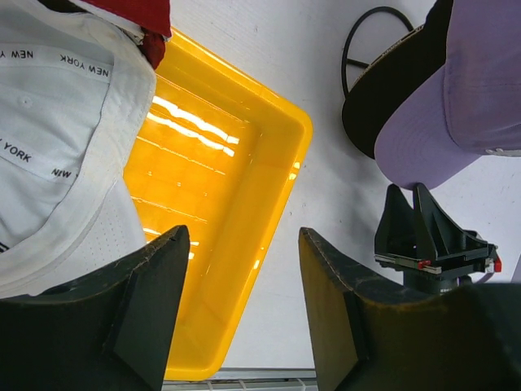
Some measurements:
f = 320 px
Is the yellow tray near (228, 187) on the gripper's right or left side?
left
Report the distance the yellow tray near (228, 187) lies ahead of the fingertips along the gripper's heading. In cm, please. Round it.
approximately 13 cm
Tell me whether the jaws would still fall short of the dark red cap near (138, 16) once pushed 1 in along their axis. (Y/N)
Y
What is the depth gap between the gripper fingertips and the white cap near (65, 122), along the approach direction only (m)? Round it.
approximately 0.10 m
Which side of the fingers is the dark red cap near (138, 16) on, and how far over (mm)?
left: 46 mm
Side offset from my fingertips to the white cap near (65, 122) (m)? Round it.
left: 0.13 m
